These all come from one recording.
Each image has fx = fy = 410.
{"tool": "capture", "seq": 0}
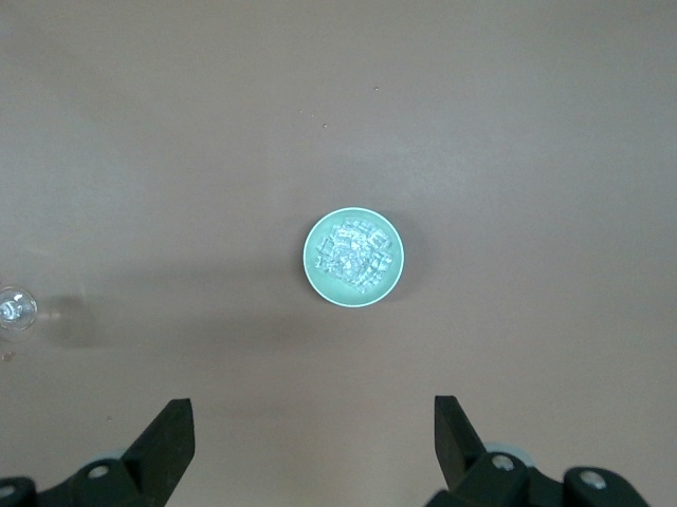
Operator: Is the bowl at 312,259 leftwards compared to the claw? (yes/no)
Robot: yes
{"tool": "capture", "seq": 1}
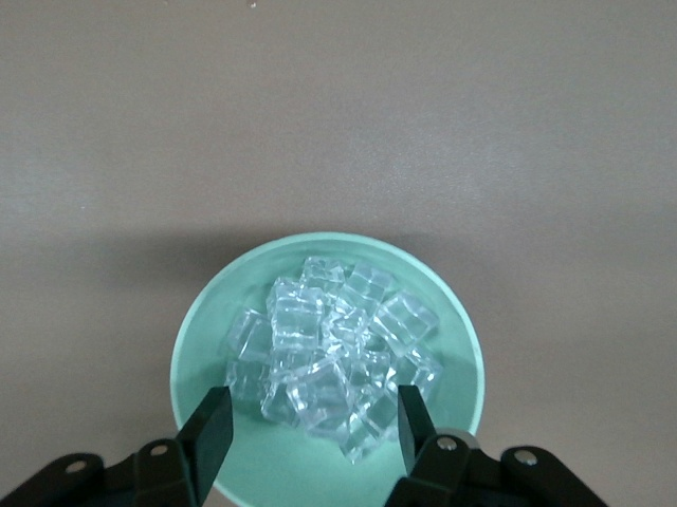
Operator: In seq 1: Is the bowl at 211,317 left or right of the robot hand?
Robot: left
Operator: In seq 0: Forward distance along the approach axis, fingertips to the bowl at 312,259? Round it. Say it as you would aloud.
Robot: sixteen inches
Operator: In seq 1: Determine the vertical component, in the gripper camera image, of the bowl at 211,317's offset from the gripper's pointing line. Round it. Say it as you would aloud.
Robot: one inch up
